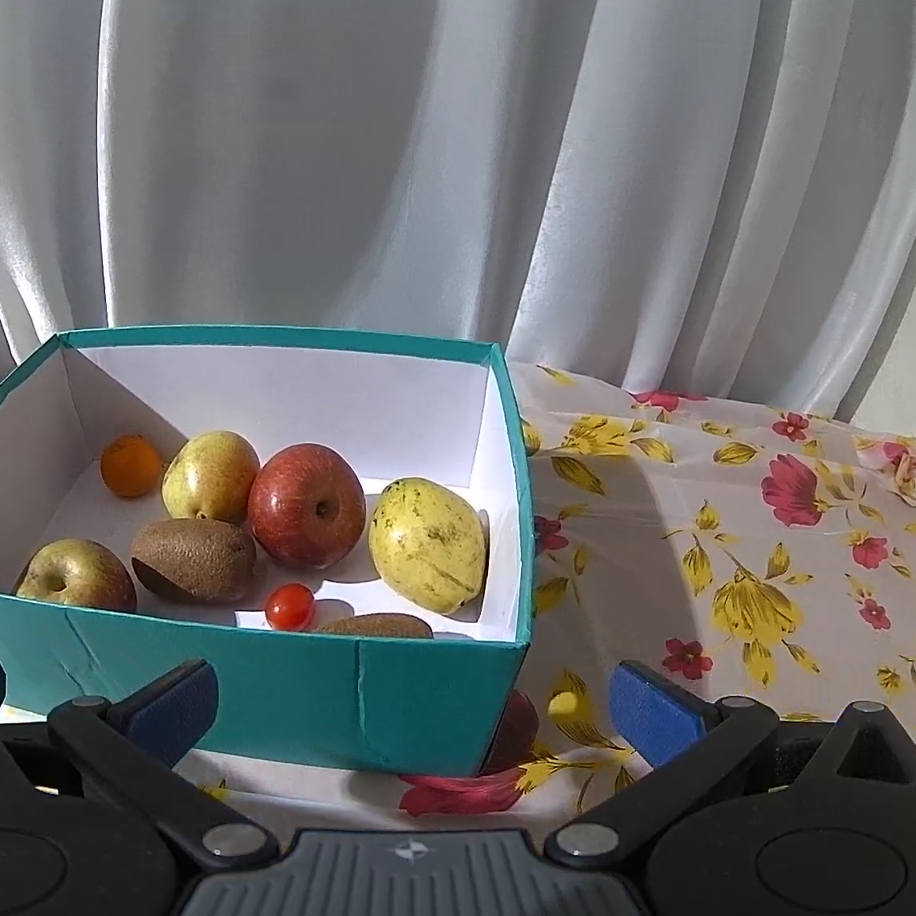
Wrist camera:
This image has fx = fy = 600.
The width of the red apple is 2.6 inches.
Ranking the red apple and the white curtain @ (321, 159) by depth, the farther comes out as the white curtain.
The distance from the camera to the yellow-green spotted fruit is 11.7 inches.
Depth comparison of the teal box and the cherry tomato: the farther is the cherry tomato.
